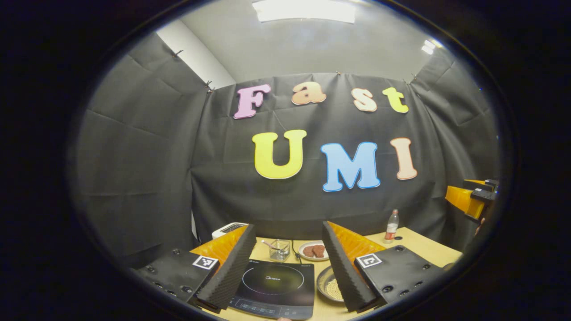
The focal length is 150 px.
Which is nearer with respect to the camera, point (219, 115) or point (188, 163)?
point (188, 163)

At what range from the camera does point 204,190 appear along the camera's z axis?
2.839ft

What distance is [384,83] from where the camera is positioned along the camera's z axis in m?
0.91

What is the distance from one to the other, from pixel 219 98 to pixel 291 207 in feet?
4.05

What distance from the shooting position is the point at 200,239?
812 millimetres

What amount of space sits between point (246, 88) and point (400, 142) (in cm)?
137.0

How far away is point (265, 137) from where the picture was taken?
90.7 cm

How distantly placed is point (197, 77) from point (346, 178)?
1.72 metres

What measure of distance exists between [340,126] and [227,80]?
252.6 cm

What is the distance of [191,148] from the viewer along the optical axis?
924 millimetres

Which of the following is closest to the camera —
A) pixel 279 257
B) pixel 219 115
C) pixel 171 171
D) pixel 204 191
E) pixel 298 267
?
pixel 298 267

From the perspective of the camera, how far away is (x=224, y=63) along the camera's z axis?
196.2 centimetres

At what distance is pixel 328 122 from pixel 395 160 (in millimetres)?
545

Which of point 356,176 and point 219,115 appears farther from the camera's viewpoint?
point 219,115

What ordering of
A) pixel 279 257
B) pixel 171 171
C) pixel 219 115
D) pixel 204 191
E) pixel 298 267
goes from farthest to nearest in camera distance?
1. pixel 219 115
2. pixel 204 191
3. pixel 171 171
4. pixel 279 257
5. pixel 298 267

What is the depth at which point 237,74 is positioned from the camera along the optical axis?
230.5 cm

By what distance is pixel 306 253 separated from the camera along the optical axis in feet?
1.84

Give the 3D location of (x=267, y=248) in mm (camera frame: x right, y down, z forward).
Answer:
(-93, 520, 632)

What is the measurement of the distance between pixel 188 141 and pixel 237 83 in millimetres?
802

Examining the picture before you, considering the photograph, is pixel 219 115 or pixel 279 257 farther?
pixel 219 115

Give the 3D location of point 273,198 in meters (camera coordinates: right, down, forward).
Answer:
(-0.069, 0.240, 0.818)

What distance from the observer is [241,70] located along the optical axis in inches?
86.95

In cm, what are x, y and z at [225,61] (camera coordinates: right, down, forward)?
(-116.3, -225.1, 193.5)
